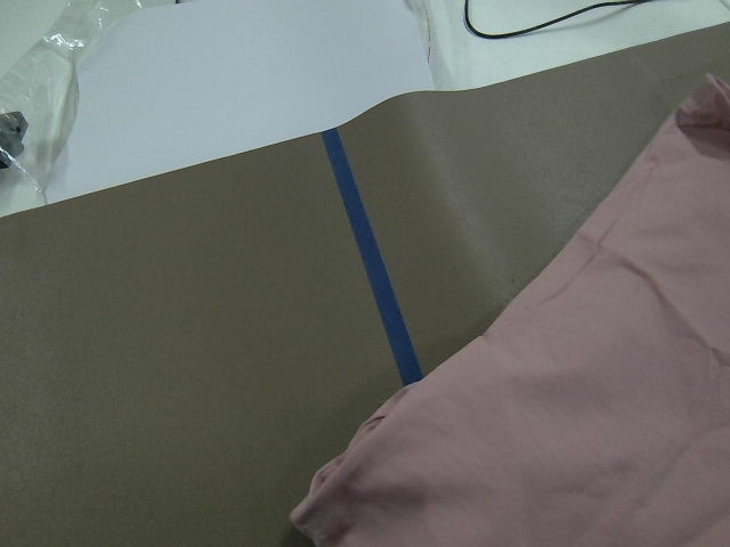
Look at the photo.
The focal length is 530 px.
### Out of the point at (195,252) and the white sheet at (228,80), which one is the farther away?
The white sheet at (228,80).

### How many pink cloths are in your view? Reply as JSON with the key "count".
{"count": 1}

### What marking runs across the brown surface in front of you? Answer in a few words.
a straight blue stripe

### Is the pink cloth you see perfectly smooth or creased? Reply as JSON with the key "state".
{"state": "creased"}

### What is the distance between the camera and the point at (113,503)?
About 23.3 centimetres.

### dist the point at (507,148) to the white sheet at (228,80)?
About 30.3 centimetres.

